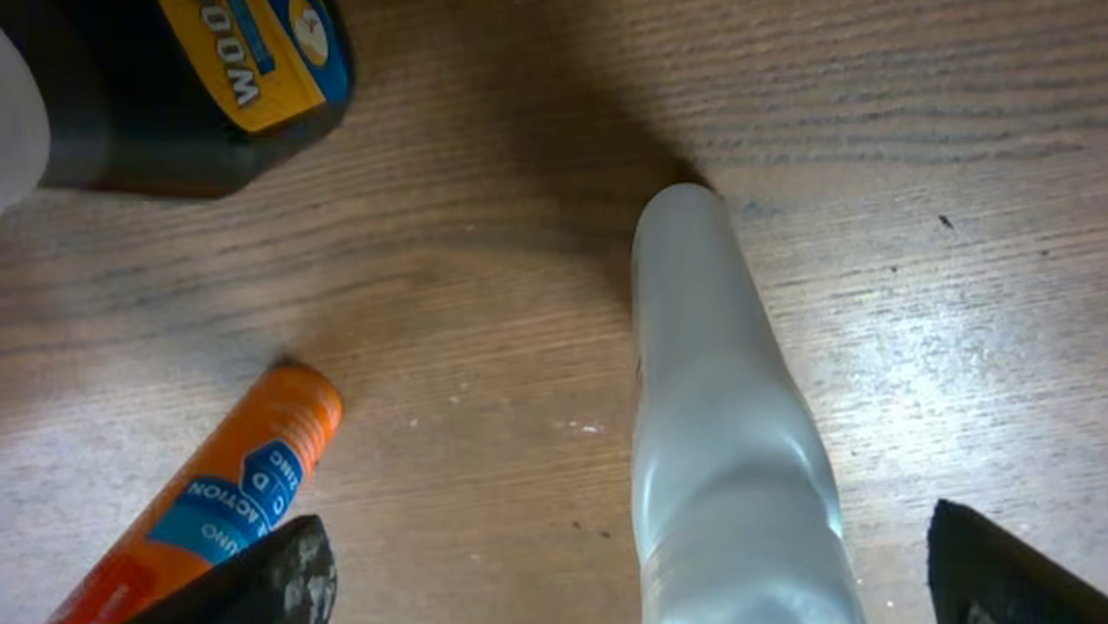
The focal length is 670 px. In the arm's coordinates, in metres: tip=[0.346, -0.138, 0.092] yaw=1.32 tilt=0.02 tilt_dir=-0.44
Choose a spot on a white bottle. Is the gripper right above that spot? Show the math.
White bottle: at (754, 616)
Where the gripper would land: (607, 274)
Offset right in the picture ≈ 0.018 m
Offset up in the picture ≈ 0.005 m (measured parallel to the ground, though from here the point appears below the landing spot)
Picture right, in the arm's axes = (cos(yaw), sin(yaw)) = (cos(1.32), sin(1.32)) = (0.248, 0.969)
Picture up, in the arm's axes = (-sin(yaw), cos(yaw)) = (-0.969, 0.248)
Move = offset right · picture right + offset up · picture up = 0.018 · (0.248, 0.969) + 0.005 · (-0.969, 0.248) = (0.000, 0.019) m
Target = tip + move = (0.346, -0.138) + (0.000, 0.019) = (0.346, -0.119) m
Length of the move = √(0.000² + 0.019²) = 0.019 m
Lined up (within 0.02 m)? 0.019 < 0.02, so yes
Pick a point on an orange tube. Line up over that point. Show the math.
Orange tube: at (220, 505)
Where the gripper would land: (607, 274)
Offset right in the picture ≈ -0.090 m
Offset up in the picture ≈ -0.038 m
Picture right, in the arm's axes = (cos(yaw), sin(yaw)) = (cos(1.32), sin(1.32)) = (0.248, 0.969)
Picture up, in the arm's axes = (-sin(yaw), cos(yaw)) = (-0.969, 0.248)
Move = offset right · picture right + offset up · picture up = -0.090 · (0.248, 0.969) + (-0.038) · (-0.969, 0.248) = (0.015, -0.097) m
Target = tip + move = (0.346, -0.138) + (0.015, -0.097) = (0.361, -0.235) m
Length of the move = √(0.015² + (-0.097)²) = 0.098 m
Lined up to begin with (within 0.02 m)? 0.098 ≥ 0.02, so no
